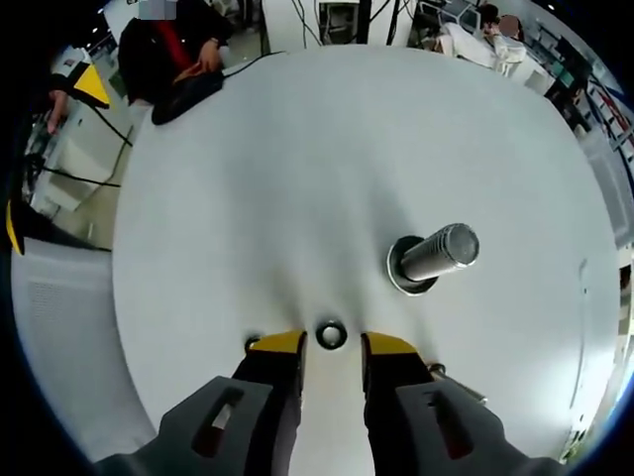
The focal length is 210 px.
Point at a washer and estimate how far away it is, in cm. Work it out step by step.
Location: (332, 334)
Edges: (317, 339), (345, 330)
Apparent size = √((345 − 317)² + (339 − 330)²) = 29 px
Physical size ≈ 1.8 cm
Distance from the camera = focal length × physical size / apparent size = 210 × 1.8 / 29 = 13.0 cm
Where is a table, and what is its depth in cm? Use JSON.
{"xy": [296, 150], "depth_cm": 15.8}
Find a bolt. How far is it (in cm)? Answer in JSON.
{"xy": [437, 253], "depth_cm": 7.6}
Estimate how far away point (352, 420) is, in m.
0.11
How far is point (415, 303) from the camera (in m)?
0.13
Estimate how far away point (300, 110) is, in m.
0.17
